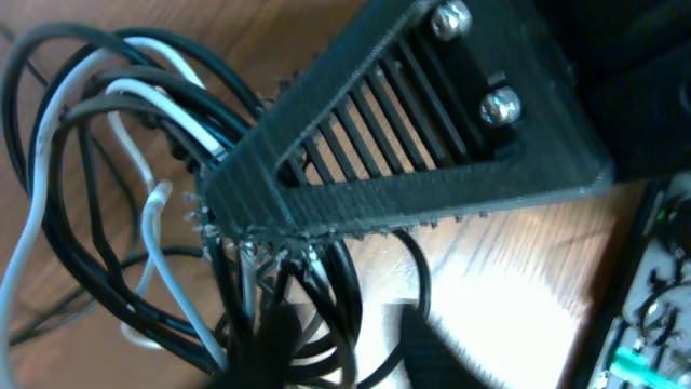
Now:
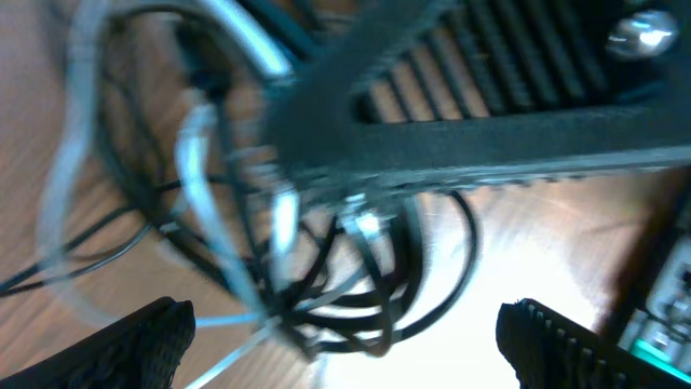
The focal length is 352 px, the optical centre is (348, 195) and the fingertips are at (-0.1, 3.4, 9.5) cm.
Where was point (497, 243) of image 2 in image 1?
[473, 262]
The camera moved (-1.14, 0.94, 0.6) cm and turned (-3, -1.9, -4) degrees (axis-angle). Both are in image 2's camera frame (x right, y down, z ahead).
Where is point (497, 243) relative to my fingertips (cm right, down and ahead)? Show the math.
Match in image 1: (473, 262)
Lens distortion: small
Corrected for the turn = (473, 262) rotated by (3, 1.9, 4) degrees = (481, 253)
Parallax in x = 481 - 497 = -16 px
Pixels from centre = 481 - 348 = 133 px
Depth = (focal length × move right - pixels from centre × move ahead) / parallax = (352 × (-1.14) - 133 × 0.6) / (-16) = (-401.28 - 79.8) / (-16) = -481.08 / (-16) = 30.1 cm
Right of the camera = (x - centre x) × depth / focal length = (497 - 348) × 30.1 / 352 = 12.7 cm
Down from the camera = (y - centre y) × depth / focal length = (243 - 195) × 30.1 / 352 = 4.1 cm
Offset = (right, down, depth) - fingertips = (12.7, 4.1, 30.1) - (-0.1, 3.4, 9.5) = (12.8, 0.7, 20.6) cm
If I closed now, would that point be between the fingertips? no
